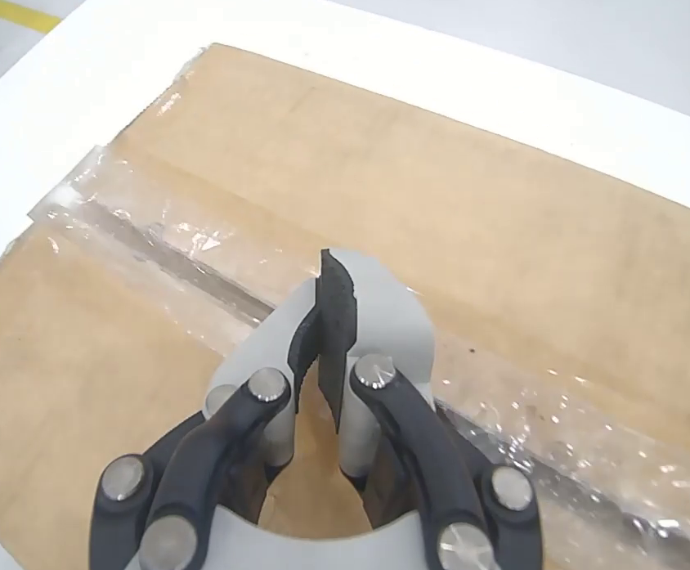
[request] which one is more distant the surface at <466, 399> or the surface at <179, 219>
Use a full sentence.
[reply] Comparing the surface at <179, 219> and the surface at <466, 399>, the more distant object is the surface at <179, 219>.
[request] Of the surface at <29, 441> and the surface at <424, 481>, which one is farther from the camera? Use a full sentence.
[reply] Ranking the surface at <424, 481> and the surface at <29, 441> by depth, the farther comes out as the surface at <29, 441>.
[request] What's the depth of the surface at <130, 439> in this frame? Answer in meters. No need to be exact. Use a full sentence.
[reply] The camera sees the surface at <130, 439> at a depth of 0.14 meters.
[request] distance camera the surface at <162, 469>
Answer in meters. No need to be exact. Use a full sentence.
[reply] In this image, the depth of the surface at <162, 469> is roughly 0.07 meters.
